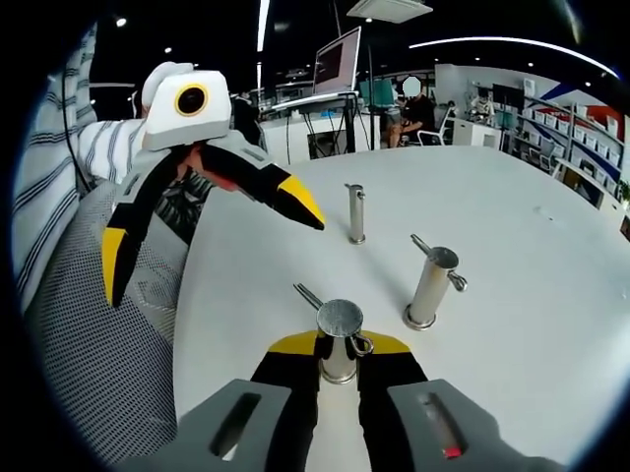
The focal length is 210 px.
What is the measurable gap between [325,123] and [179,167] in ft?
5.984

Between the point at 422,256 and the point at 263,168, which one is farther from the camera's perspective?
the point at 422,256

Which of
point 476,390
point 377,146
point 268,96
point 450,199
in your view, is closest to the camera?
point 476,390

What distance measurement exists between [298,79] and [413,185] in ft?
17.018

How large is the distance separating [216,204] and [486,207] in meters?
0.483

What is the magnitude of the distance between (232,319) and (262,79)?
5.284 metres

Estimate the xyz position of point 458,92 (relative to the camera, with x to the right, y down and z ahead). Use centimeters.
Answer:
(319.9, -365.8, 341.8)

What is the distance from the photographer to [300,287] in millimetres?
178

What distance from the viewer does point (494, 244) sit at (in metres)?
0.197

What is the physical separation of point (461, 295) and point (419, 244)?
8.0 centimetres

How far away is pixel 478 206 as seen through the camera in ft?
0.885

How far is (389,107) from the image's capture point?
1.453 metres

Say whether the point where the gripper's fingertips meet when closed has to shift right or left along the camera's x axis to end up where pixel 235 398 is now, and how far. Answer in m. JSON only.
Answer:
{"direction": "left", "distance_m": 0.033}

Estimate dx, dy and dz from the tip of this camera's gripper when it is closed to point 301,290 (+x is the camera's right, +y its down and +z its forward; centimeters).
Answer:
(-2.7, -1.9, 5.0)

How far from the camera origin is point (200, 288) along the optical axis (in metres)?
0.187

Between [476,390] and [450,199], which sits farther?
[450,199]

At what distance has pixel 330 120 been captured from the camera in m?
1.641

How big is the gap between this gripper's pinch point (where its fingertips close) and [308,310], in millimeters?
42

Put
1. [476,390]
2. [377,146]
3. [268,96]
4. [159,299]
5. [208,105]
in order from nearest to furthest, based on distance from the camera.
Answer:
[476,390] < [208,105] < [159,299] < [377,146] < [268,96]

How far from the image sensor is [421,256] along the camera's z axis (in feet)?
0.650

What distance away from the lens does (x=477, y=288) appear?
0.506ft

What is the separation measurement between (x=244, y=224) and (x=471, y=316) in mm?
291

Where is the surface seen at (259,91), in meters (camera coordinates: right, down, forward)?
(-1.595, -3.441, 3.725)

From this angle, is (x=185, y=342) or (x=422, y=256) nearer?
(x=185, y=342)

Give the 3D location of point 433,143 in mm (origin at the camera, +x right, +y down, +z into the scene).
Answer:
(1142, -1065, 1888)

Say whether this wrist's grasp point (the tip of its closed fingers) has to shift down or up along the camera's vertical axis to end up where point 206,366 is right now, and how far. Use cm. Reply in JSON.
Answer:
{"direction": "down", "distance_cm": 3.5}

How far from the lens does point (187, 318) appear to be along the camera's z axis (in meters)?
0.156
